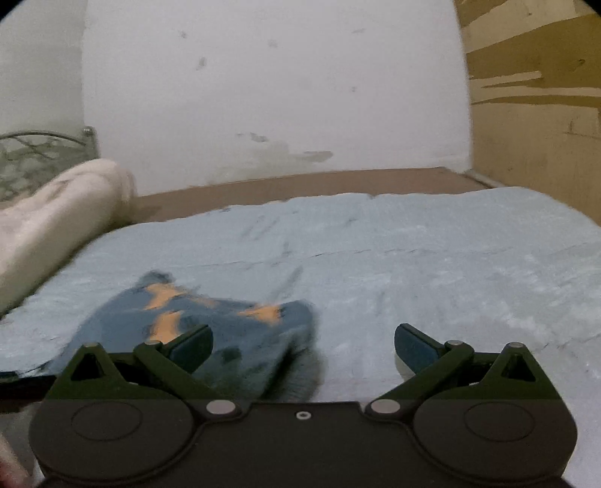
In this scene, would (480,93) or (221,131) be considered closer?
(480,93)

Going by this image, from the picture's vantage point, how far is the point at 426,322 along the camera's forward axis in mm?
227

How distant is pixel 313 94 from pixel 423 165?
2.163 feet

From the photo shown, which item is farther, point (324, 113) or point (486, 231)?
point (324, 113)

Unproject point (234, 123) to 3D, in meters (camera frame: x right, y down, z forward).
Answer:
(-0.361, -0.710, 1.335)

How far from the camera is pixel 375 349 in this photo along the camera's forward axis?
0.209m

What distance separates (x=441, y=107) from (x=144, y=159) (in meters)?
1.728

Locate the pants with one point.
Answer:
(225, 330)

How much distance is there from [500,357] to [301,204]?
55.1 centimetres

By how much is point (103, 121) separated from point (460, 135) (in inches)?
86.17

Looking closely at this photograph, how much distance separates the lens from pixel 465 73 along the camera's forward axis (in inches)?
40.81

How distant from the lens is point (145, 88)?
126.4 cm

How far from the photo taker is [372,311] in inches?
10.12

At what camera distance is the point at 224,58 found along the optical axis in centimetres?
117.2

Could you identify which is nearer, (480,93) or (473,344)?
(473,344)

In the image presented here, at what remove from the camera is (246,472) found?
3.7 centimetres

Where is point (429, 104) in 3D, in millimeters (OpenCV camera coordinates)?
(632, -767, 1157)

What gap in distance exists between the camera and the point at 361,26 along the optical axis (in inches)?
40.31
